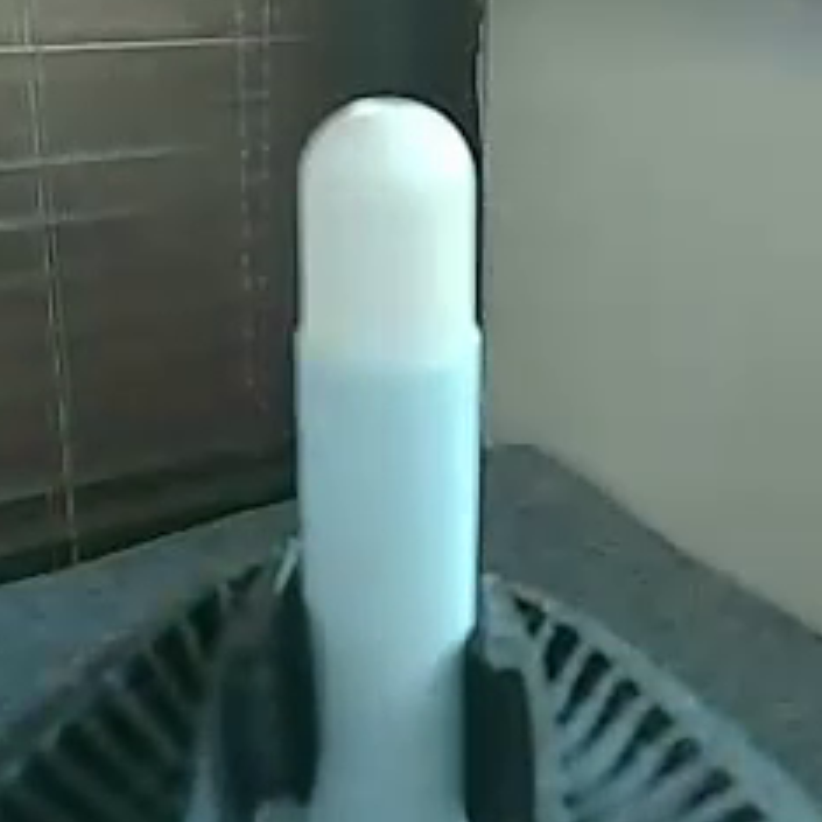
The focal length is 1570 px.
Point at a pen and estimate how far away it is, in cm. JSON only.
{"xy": [386, 379], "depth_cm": 11.2}
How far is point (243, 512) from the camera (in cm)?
67.5
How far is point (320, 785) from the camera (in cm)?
12.4
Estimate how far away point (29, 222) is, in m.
0.62
